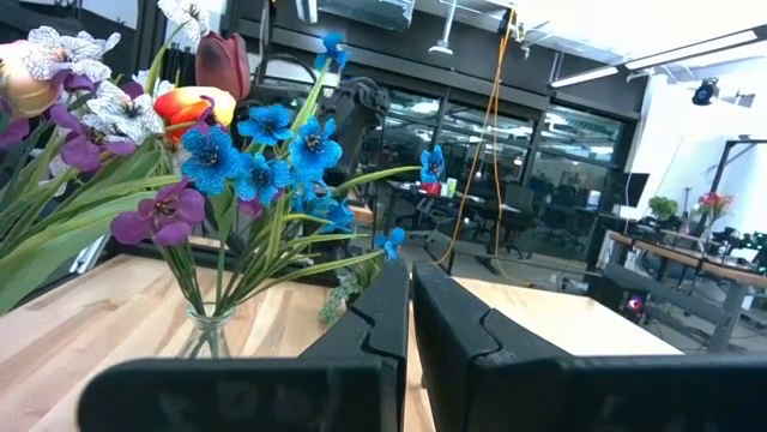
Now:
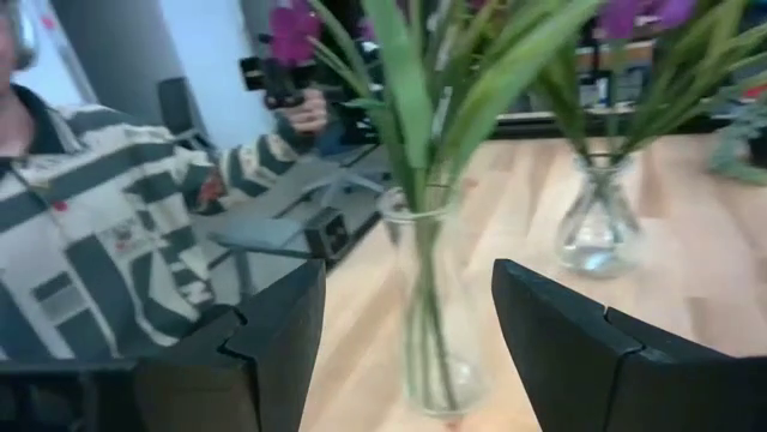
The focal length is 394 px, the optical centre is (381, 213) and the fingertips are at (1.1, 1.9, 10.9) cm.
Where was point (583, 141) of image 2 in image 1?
[197, 290]
